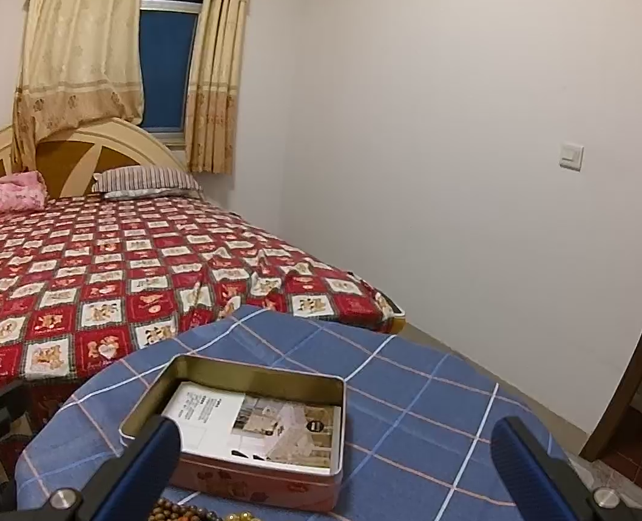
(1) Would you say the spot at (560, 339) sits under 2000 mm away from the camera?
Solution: yep
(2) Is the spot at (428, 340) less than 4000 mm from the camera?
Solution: yep
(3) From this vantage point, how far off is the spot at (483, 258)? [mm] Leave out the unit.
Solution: 1449
